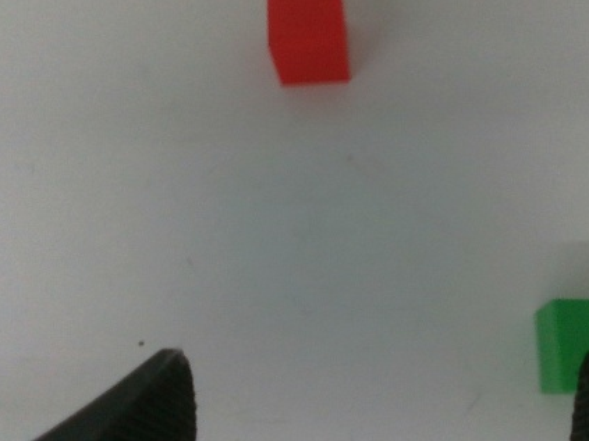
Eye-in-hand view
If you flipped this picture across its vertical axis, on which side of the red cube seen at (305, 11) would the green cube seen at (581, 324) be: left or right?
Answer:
left
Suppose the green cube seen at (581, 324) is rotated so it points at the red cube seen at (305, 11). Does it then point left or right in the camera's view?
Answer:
left
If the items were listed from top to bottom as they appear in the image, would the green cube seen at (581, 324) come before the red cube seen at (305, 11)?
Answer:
no
